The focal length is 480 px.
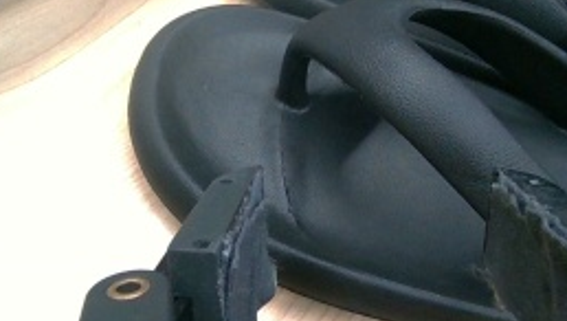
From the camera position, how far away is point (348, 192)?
6.53 inches

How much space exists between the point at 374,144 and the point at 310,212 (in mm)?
38

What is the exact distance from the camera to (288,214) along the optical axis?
0.159 metres

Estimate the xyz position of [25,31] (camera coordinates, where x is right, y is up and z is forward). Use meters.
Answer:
(-0.101, 0.050, 0.203)

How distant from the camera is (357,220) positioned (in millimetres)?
161

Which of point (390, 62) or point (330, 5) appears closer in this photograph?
point (390, 62)

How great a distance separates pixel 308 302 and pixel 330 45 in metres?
0.087

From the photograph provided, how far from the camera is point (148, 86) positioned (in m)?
0.180

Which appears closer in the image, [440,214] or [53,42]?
[440,214]

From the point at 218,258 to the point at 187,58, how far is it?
12.7 centimetres

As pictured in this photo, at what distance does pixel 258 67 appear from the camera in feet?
0.619

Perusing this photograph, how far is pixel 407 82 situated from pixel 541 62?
3.07 inches

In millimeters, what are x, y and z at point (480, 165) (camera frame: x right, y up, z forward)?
(55, -1, 128)

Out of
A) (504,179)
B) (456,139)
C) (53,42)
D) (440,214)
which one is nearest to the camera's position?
(504,179)

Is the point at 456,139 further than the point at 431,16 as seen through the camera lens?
No

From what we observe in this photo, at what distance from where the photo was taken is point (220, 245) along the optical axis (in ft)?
0.248

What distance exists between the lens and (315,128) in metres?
0.177

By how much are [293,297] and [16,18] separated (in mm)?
156

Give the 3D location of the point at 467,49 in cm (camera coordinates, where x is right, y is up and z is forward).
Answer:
(7.3, 4.4, 18.7)

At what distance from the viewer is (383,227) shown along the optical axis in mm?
160

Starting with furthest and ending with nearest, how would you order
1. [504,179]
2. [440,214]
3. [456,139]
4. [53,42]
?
[53,42] > [440,214] > [456,139] > [504,179]

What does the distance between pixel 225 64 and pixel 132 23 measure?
2.18 inches

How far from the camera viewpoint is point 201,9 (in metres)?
0.203
